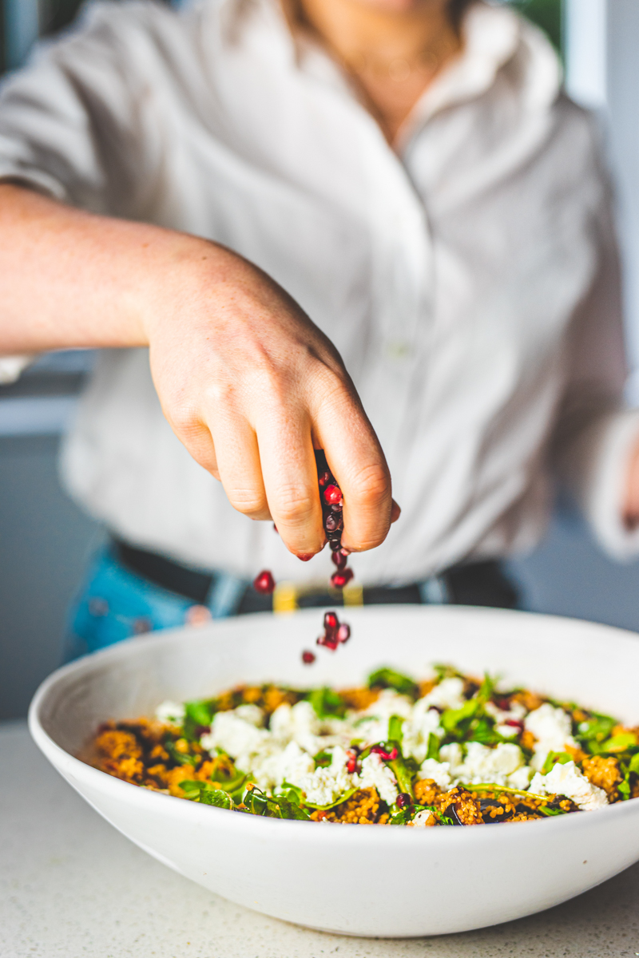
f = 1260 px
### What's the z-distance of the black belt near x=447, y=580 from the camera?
910 mm

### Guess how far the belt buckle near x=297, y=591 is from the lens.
850 mm

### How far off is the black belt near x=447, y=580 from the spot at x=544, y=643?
213 mm

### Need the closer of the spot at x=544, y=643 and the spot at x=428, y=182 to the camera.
the spot at x=544, y=643

